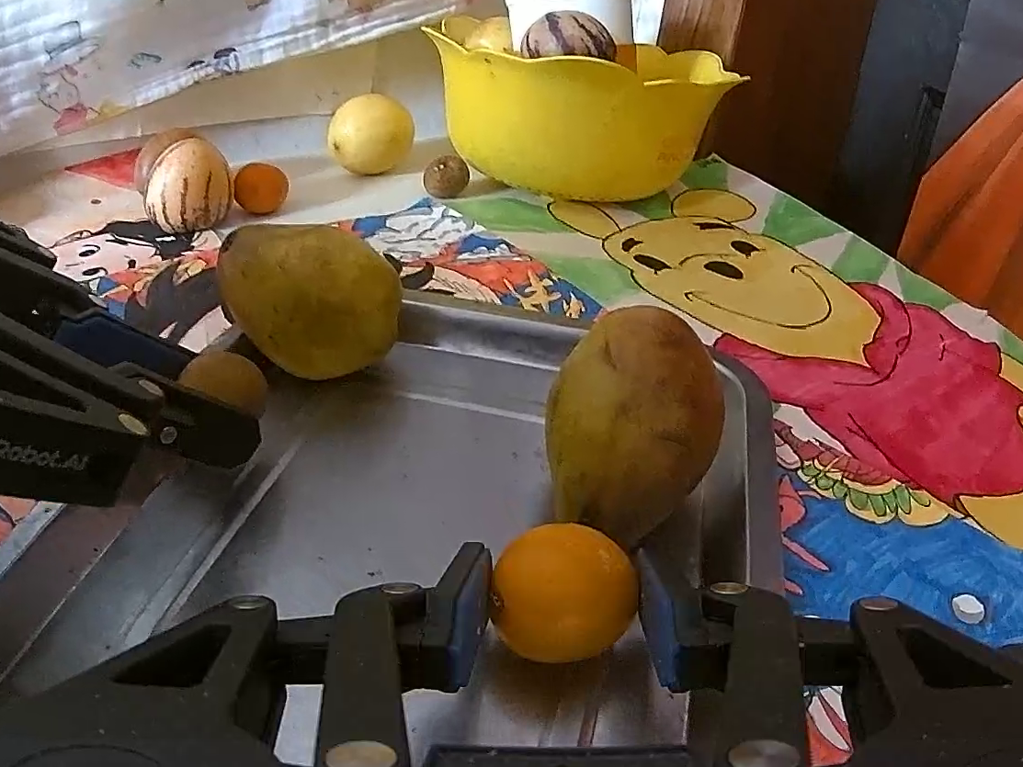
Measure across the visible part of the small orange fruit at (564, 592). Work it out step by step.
Real size: about 2.9 cm
Endpoints: (564, 524), (564, 661)
Size in the image = 661 - 524 = 137 px
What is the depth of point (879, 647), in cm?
7.6
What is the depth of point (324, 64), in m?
0.429
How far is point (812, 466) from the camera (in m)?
0.225
